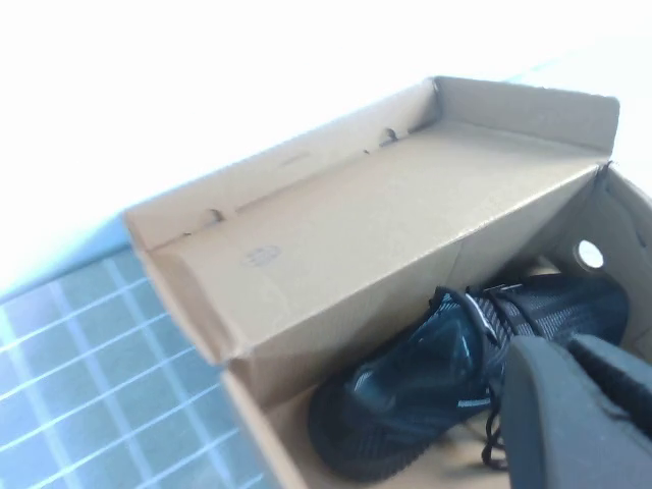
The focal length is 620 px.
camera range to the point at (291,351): 40.7 cm
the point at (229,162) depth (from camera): 55.1 cm
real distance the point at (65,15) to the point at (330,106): 24.8 cm
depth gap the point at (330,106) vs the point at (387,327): 9.4 cm
